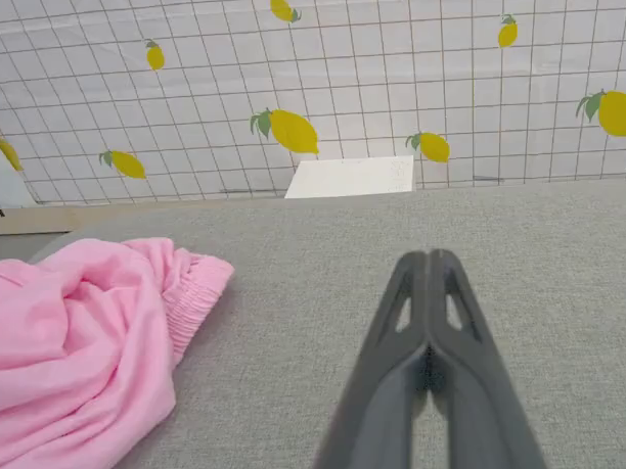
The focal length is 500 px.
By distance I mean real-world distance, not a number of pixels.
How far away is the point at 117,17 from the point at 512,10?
64.0 cm

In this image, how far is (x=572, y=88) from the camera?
78.8 cm

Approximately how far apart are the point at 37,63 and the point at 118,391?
88.3 centimetres

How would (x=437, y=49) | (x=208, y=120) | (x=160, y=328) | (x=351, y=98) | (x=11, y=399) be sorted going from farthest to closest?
(x=208, y=120) → (x=351, y=98) → (x=437, y=49) → (x=160, y=328) → (x=11, y=399)

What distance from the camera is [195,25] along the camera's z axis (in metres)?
0.855

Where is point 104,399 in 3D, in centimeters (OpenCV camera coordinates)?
(-9.3, 7.5, 24.6)

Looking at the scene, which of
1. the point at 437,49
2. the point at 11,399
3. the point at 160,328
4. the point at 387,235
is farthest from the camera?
the point at 437,49

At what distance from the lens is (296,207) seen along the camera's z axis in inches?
17.23

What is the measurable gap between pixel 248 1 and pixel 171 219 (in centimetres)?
49.3

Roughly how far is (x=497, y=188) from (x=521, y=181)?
1.821 ft

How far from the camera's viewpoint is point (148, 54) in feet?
2.961

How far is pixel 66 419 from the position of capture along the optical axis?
0.240m

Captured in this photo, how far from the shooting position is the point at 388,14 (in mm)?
786

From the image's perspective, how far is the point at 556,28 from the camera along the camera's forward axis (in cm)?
74.1

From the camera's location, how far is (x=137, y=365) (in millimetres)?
259

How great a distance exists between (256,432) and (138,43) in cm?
80.8

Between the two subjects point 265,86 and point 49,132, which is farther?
point 49,132

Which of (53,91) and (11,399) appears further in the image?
(53,91)

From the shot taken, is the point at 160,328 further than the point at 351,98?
No

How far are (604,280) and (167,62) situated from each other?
0.819m

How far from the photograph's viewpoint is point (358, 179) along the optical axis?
0.898m

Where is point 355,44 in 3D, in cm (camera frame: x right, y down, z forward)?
(6.9, -31.6, 82.4)

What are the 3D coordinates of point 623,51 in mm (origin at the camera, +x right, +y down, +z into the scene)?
(502, -303, 735)
